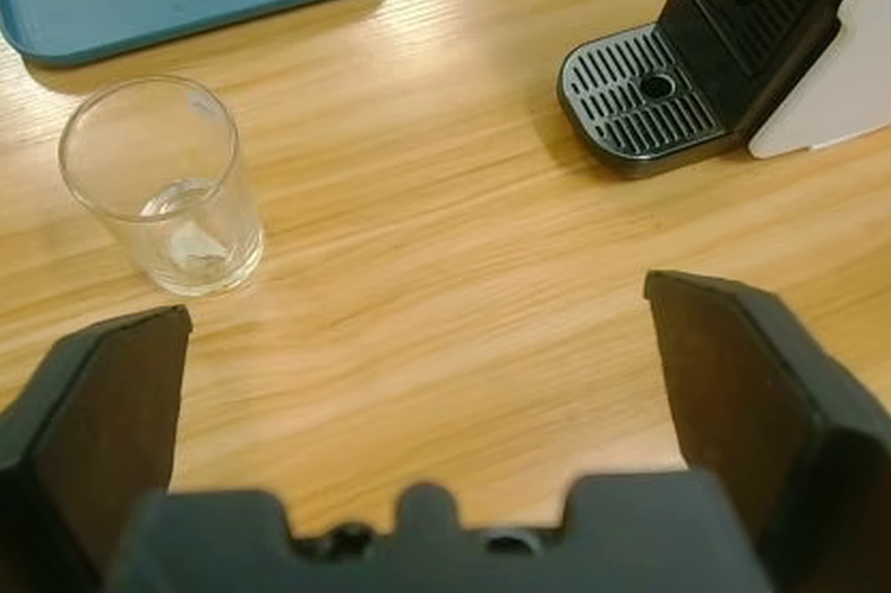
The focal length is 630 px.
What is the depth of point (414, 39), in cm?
39.2
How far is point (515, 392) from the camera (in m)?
0.322
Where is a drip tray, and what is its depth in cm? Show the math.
Position in the image: (635, 101)
Edges: (595, 42), (675, 166)
Size in pixels = √((675 − 595)² + (166 − 42)²) = 148 px
Physical size ≈ 8.6 cm
Depth = focal length × physical size / size in pixels = 630 × 8.6 / 148 = 36.6 cm
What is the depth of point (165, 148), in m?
0.328
